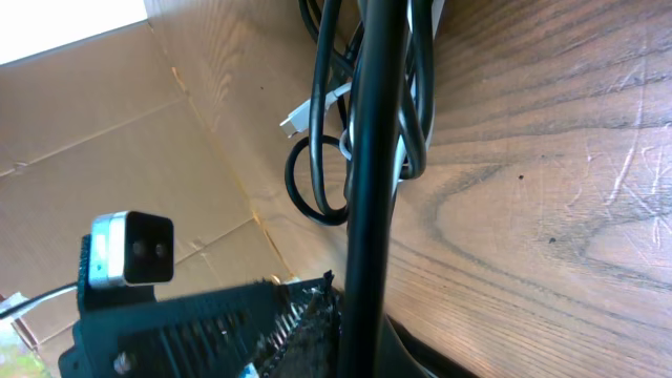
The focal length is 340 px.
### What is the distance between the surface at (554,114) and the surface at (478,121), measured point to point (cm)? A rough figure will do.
They're about 3 centimetres apart.

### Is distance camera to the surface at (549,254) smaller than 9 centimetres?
No

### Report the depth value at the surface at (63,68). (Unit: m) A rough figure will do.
Approximately 0.80 metres.

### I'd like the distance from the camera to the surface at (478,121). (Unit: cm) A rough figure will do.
Around 15 centimetres.

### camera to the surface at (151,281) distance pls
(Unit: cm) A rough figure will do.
20 centimetres or so.

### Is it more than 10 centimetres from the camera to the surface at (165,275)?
Yes

